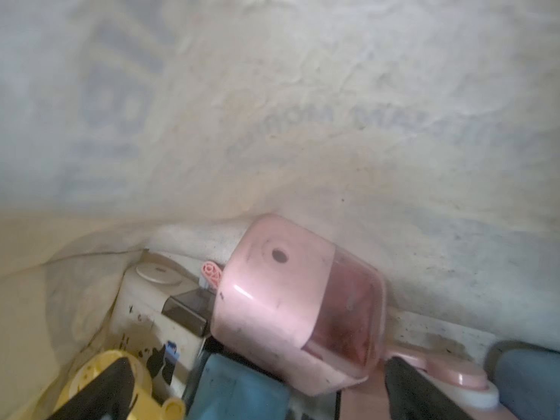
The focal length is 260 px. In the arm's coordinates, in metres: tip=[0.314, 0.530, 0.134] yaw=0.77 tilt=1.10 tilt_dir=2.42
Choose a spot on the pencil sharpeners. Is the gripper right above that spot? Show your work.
Pencil sharpeners: pixel (297, 311)
Going straight down, the gripper lands at: (274, 388)
Offset right in the picture ≈ 0.016 m
Offset up in the picture ≈ 0.022 m
Picture right, in the arm's axes = (cos(yaw), sin(yaw)) = (cos(0.77), sin(0.77)) = (0.718, 0.696)
Picture up, in the arm's axes = (-sin(yaw), cos(yaw)) = (-0.696, 0.718)
Move = offset right * picture right + offset up * picture up = 0.016 * (0.718, 0.696) + 0.022 * (-0.696, 0.718) = (-0.004, 0.027) m
Goal = tip + move = (0.314, 0.530) + (-0.004, 0.027) = (0.310, 0.557) m
Distance to move = sqrt((-0.004)^2 + 0.027^2) = 0.027 m
Lined up (within 0.02 m)? 0.027 >= 0.02, so no
